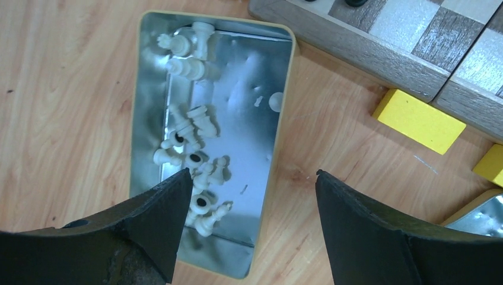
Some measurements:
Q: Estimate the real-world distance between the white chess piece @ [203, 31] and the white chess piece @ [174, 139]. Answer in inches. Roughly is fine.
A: I get 4in.
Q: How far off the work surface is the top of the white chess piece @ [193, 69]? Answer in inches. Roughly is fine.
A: It reaches 1in.
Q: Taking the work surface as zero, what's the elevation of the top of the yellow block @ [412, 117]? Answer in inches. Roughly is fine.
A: Its top is 1in up.
